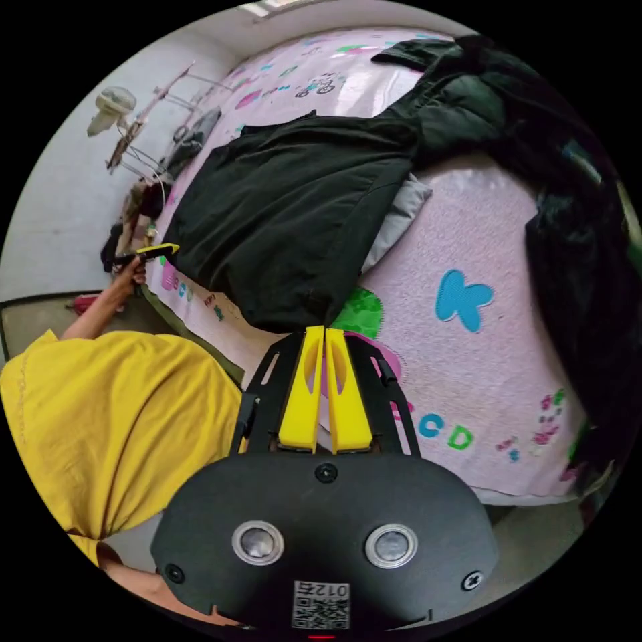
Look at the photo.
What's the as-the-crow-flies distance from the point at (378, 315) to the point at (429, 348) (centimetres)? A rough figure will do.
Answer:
10
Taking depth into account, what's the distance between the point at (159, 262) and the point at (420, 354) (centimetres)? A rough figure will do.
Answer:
108
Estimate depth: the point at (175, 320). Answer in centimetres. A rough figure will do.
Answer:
59
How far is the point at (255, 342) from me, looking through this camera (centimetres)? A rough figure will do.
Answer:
42
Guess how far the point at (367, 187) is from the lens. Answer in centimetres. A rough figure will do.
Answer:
26
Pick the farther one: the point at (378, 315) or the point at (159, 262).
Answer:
point at (159, 262)
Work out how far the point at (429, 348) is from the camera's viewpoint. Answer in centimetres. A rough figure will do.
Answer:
28
